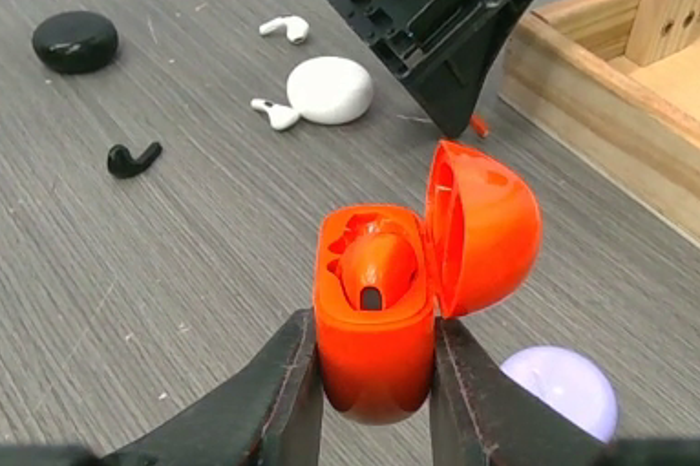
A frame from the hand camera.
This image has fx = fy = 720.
Question: Not the length, the width: how wide is the black disc at (77, 42) (inches)? Leave out the unit.
Answer: 1.9

Question: Would you say the white earbud at (296, 26) or the orange-red charging case at (390, 264) is farther from the camera?
Answer: white earbud

Question: What's the camera's distance to the black disc at (77, 42) (inches)? Leave out the unit.
Answer: 16.5

